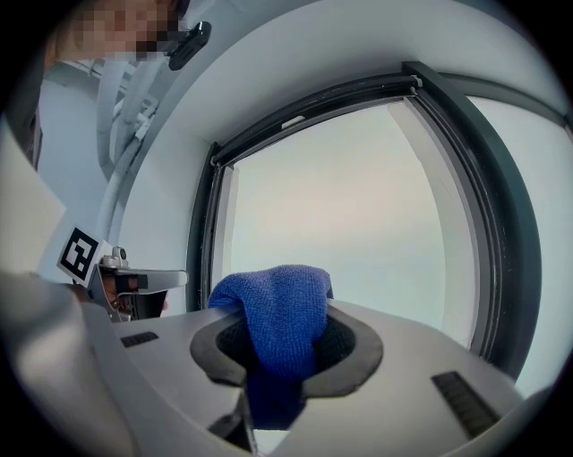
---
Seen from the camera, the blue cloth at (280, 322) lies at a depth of 69 mm.
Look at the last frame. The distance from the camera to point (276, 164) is 476 mm.
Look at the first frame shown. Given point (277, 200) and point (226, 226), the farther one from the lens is point (226, 226).
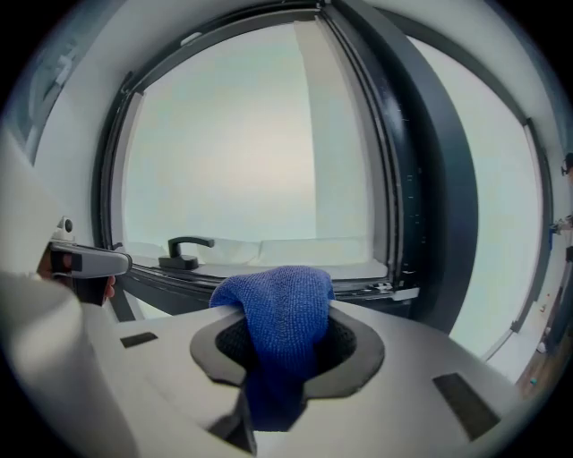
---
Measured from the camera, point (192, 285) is 206 mm away.
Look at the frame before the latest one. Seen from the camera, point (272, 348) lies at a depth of 62 mm.
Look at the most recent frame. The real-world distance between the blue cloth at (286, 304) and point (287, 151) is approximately 228 mm.
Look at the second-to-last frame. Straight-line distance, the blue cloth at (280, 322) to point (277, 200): 395 mm.
